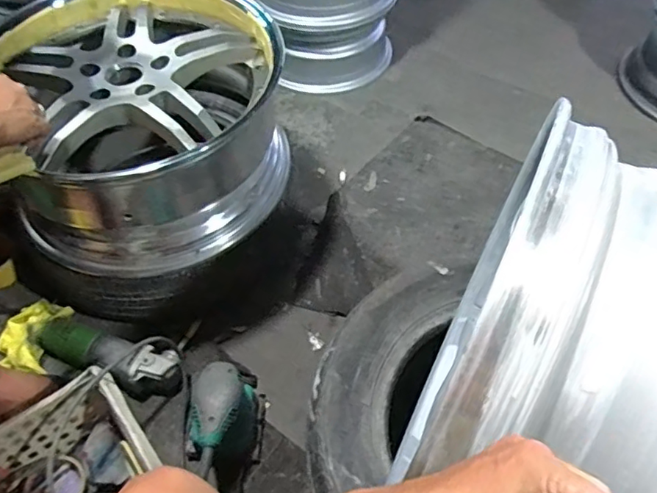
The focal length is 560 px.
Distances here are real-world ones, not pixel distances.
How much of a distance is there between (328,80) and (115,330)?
2.608ft

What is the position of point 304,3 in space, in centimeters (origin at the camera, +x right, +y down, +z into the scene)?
(-5.5, -54.9, 125.4)

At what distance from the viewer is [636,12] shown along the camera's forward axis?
1.517 m

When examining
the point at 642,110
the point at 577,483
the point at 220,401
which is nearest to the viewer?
the point at 577,483

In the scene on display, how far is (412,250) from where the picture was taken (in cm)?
106.4

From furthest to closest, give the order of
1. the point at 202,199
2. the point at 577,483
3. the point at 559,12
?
the point at 559,12
the point at 202,199
the point at 577,483

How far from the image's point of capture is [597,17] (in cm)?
155.3

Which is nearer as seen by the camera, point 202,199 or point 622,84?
point 202,199

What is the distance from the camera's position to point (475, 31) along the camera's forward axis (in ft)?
5.140

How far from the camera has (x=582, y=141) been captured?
47.4cm

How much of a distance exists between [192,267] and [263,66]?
1.096 feet

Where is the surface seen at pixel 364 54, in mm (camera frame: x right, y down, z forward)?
(86, -471, 1376)

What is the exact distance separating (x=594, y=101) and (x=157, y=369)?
113.2cm

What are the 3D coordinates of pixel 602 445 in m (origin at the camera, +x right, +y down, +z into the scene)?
(0.186, 0.135, 0.396)

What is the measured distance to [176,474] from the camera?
0.407m

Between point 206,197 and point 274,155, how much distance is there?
15.2 cm

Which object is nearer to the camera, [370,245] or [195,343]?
[195,343]

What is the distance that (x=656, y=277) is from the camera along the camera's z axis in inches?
16.34

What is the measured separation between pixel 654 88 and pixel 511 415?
1262 mm

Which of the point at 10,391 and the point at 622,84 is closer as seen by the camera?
the point at 10,391

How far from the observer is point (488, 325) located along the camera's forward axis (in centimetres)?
38.6

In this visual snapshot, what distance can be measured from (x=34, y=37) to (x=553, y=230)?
892 mm

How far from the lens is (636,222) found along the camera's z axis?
0.439 metres
